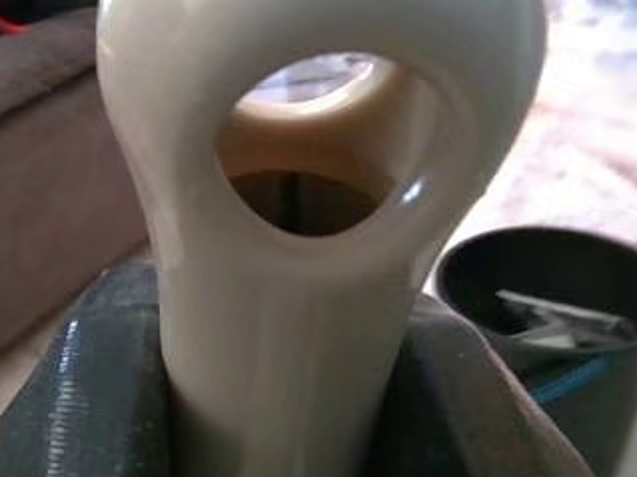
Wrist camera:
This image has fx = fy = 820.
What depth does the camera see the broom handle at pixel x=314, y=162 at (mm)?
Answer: 70
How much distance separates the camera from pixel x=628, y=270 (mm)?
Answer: 1045
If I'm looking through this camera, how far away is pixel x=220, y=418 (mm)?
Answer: 69
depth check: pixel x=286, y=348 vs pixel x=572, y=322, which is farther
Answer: pixel x=572, y=322
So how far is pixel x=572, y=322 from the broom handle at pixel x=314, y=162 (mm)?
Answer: 1005
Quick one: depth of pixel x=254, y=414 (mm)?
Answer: 68
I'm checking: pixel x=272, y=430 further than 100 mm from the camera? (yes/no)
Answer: no
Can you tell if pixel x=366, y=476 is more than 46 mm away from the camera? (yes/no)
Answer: yes
